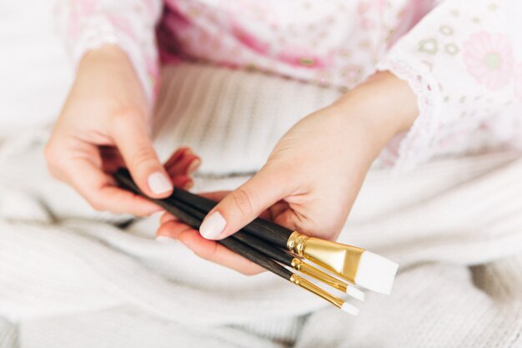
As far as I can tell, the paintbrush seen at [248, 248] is 18.4 inches from the camera.
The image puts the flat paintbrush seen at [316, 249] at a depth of 17.3 inches.
